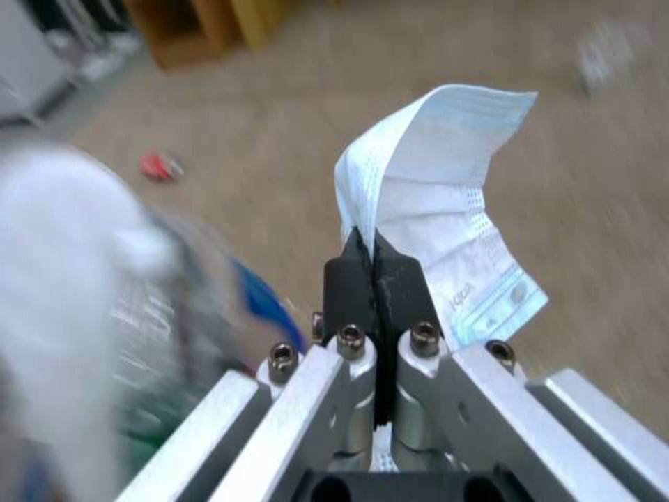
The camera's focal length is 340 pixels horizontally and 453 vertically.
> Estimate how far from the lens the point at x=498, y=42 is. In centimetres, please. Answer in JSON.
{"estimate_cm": 96.8}
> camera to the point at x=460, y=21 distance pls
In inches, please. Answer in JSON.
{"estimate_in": 43.2}
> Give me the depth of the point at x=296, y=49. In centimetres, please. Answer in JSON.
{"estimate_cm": 136.4}
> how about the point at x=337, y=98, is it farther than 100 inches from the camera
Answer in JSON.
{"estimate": false}
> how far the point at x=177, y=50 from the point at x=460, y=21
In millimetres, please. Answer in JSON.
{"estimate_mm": 1245}
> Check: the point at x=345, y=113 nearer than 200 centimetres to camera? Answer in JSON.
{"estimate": true}
